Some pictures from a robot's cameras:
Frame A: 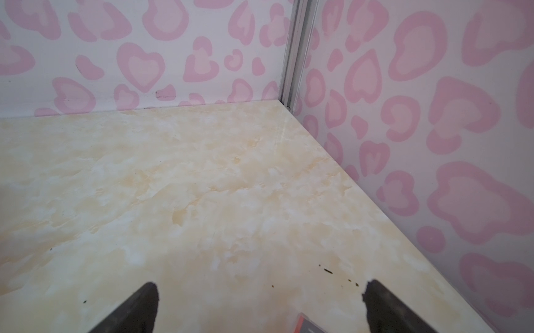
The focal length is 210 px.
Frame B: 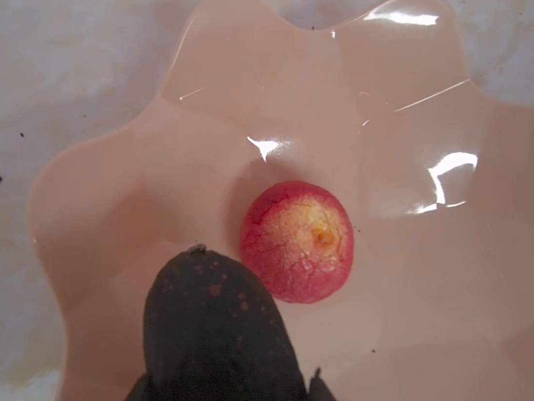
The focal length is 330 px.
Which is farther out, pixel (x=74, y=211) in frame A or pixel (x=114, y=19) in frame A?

pixel (x=114, y=19) in frame A

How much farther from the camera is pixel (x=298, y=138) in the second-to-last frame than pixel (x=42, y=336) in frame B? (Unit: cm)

21.9

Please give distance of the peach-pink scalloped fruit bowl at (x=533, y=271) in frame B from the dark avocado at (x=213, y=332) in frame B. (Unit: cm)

16.6

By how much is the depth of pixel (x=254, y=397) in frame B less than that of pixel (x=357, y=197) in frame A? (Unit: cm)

21.0

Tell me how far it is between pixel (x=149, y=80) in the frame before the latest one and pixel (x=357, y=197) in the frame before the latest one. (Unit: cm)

39.9

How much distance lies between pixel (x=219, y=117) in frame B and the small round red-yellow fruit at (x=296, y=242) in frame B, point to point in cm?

6.6

